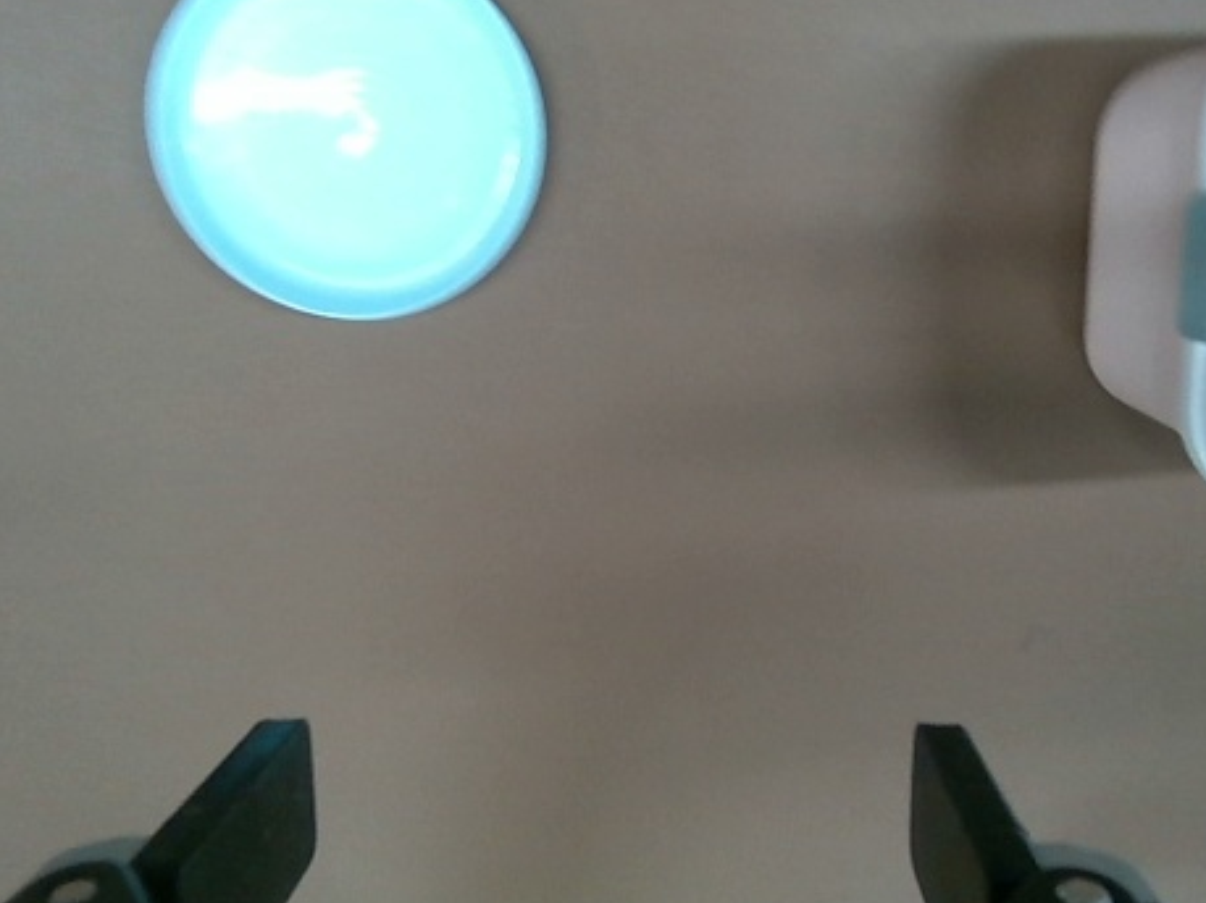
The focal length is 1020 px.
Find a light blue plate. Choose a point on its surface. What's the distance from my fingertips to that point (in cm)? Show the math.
Where the fingertips would meet: pixel (611, 781), depth ≈ 16.4 cm
Light blue plate: pixel (342, 95), depth ≈ 50.6 cm
Forward = object depth - fingertip depth = 50.6 - 16.4 = 34.2 cm
Right of the fingertips ≈ -15.5 cm
Down from the fingertips ≈ -21.2 cm
Total distance = √(forward² + right² + down²) = √(34.2² + (-15.5)² + (-21.2)²) = 43.1 cm
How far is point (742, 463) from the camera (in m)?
0.587
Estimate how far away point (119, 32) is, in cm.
49.0
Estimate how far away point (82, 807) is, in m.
0.576
